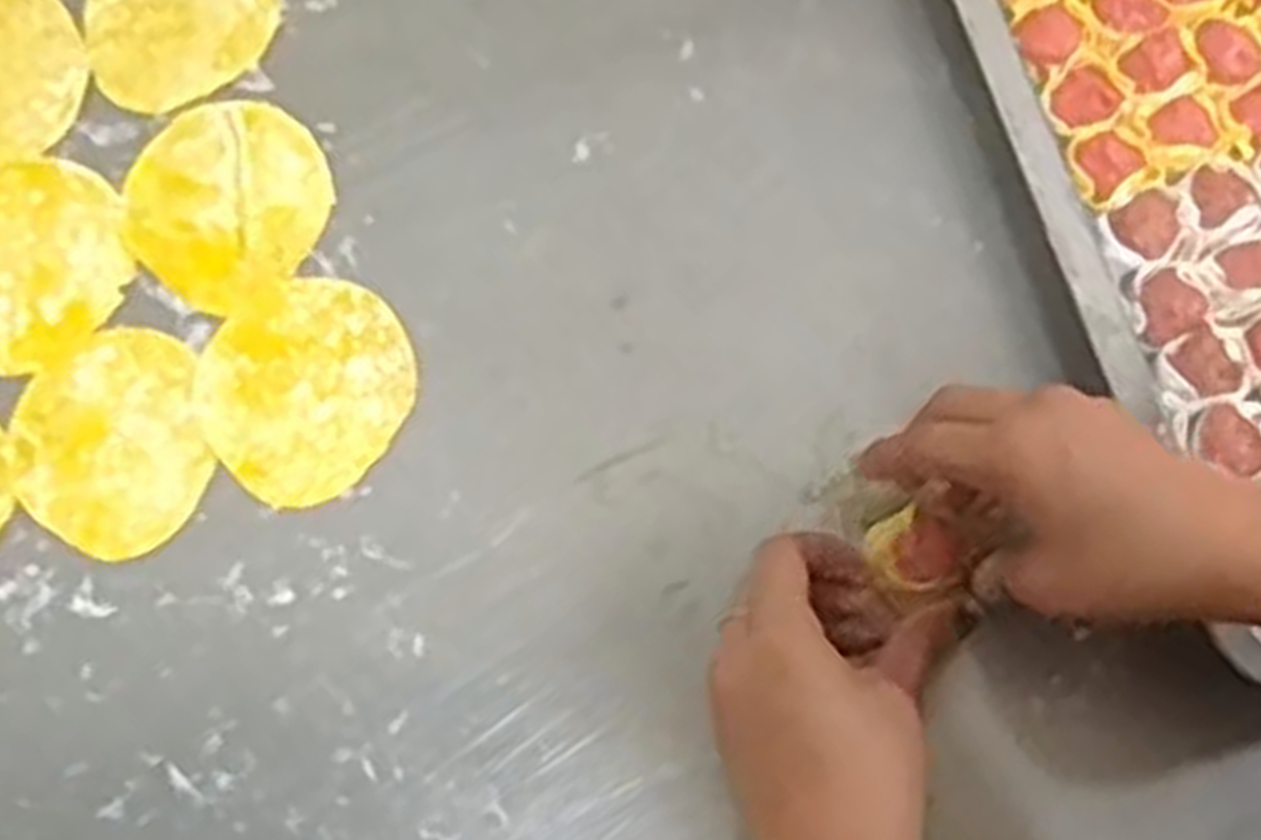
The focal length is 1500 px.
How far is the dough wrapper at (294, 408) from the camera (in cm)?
57.3
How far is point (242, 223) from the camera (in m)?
0.594
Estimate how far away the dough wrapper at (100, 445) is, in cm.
57.2
